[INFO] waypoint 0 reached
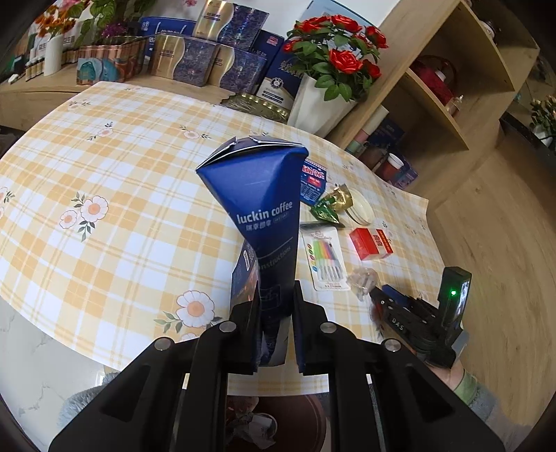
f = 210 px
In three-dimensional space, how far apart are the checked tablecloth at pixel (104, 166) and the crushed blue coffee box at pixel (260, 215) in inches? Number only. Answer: 11.9
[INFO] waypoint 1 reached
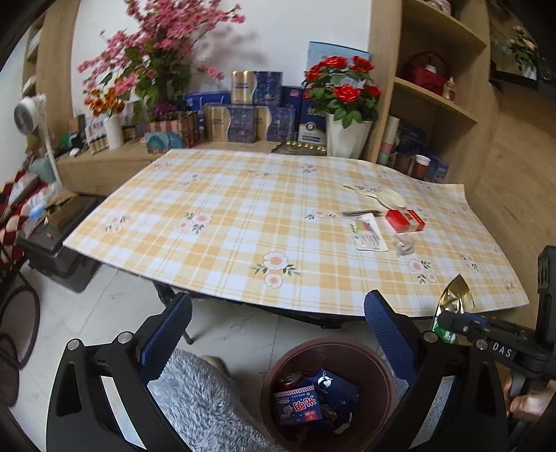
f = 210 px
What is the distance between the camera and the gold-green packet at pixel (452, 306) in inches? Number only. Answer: 6.2
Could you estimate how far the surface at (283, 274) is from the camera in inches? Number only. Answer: 12.4
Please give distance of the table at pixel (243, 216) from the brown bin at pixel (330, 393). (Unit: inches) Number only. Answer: 17.8
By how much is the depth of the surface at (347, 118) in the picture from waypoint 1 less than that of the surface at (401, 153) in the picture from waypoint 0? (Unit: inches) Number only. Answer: 9.3
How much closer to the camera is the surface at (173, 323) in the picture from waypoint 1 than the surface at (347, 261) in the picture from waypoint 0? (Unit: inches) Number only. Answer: 10.0
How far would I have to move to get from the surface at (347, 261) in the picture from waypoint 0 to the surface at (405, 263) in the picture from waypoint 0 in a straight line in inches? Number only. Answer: 7.9
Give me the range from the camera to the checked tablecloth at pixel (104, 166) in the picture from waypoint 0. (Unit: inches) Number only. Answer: 8.7
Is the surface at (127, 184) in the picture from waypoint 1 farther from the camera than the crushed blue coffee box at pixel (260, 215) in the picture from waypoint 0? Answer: yes
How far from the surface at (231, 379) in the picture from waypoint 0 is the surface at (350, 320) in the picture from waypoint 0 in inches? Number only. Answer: 7.1
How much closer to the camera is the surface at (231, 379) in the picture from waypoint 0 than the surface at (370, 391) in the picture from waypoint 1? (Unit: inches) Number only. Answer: 7.1
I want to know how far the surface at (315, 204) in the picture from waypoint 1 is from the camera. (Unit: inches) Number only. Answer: 18.4
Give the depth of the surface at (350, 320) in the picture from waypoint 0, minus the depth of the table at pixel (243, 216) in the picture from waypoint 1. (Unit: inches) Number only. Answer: -5.8
